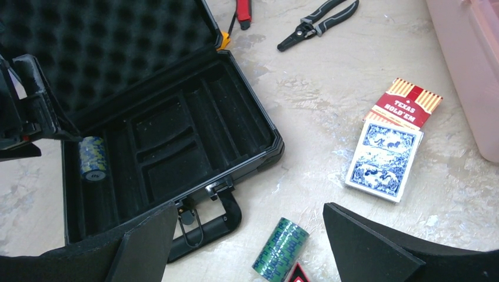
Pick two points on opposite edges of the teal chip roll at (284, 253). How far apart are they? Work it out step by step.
Physical span ≈ 3.9 cm
Endpoints: (266, 242), (296, 260)
Span in the image = √((296 − 266)² + (260 − 242)²) = 35 px
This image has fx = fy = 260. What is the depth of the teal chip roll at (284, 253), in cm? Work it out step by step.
Distance = focal length × physical span / span in the image = 260 × 3.9 / 35 = 29.0 cm
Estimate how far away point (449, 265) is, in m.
0.054
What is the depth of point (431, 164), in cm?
32.5
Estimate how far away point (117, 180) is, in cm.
39.8
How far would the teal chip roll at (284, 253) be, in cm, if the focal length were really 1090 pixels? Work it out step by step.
Distance = focal length × physical span / span in the image = 1090 × 3.9 / 35 = 121.5 cm
